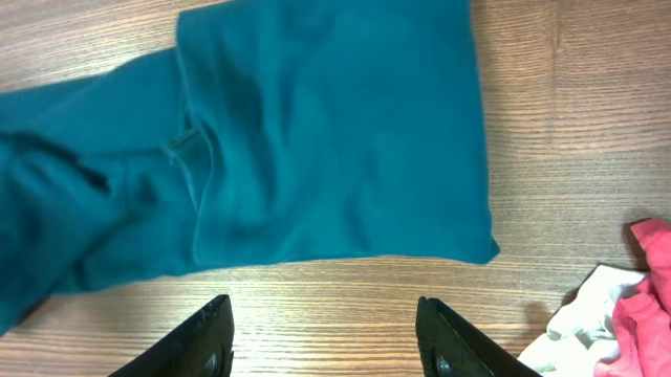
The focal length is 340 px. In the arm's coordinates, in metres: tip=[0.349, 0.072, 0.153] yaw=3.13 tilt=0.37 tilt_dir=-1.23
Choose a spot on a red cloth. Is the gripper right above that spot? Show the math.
Red cloth: at (642, 320)
Spot straight below the gripper: (362, 217)
Error right in the image ~ 0.180 m
Error up in the image ~ -0.058 m
Image right, in the arm's axes = (cos(yaw), sin(yaw)) = (cos(3.13), sin(3.13)) = (-1.000, 0.012)
Image up, in the arm's axes = (-sin(yaw), cos(yaw)) = (-0.012, -1.000)
Move = error right * image right + error up * image up = 0.180 * (-1.000, 0.012) + (-0.058) * (-0.012, -1.000) = (-0.179, 0.060) m
Target = tip + move = (0.349, 0.072) + (-0.179, 0.060) = (0.170, 0.132) m
Length of the move = sqrt((-0.179)**2 + 0.060**2) = 0.189 m
Lined up (within 0.02 m)? 0.189 >= 0.02, so no
